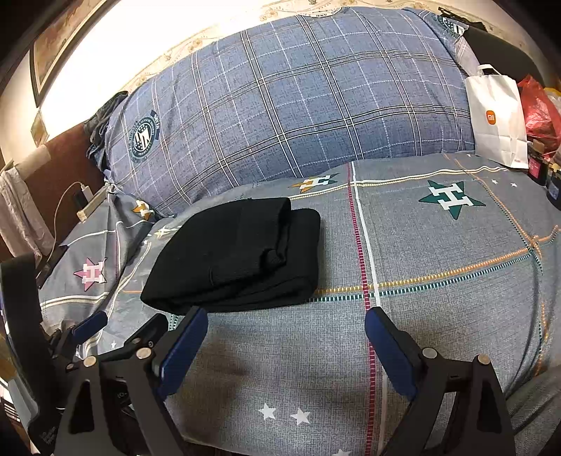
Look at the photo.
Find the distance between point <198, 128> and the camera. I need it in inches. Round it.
18 inches
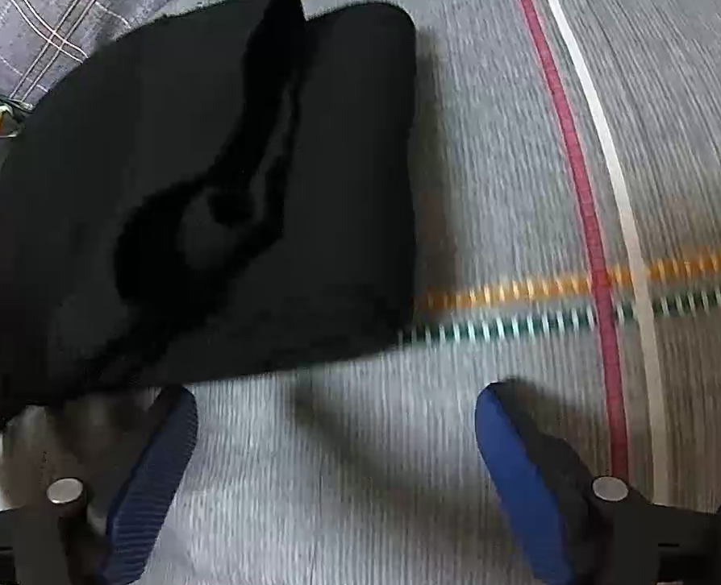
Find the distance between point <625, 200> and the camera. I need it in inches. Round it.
5 inches
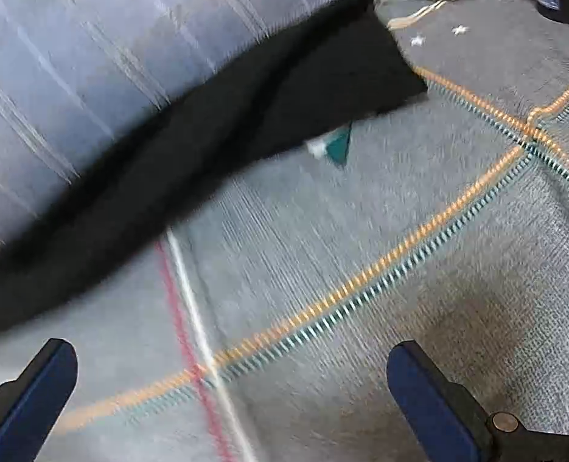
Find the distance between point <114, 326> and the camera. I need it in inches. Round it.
9 inches
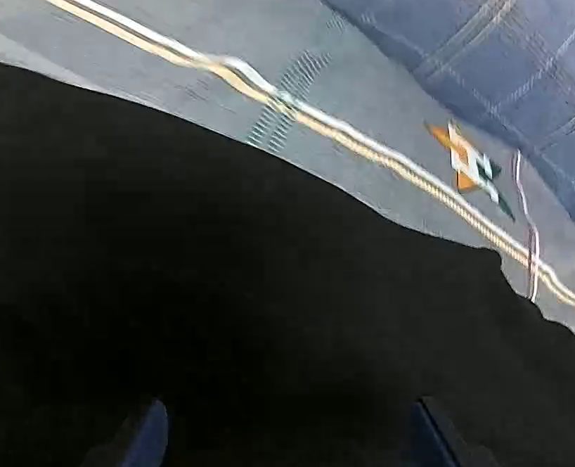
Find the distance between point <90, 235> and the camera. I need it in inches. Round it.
5 inches
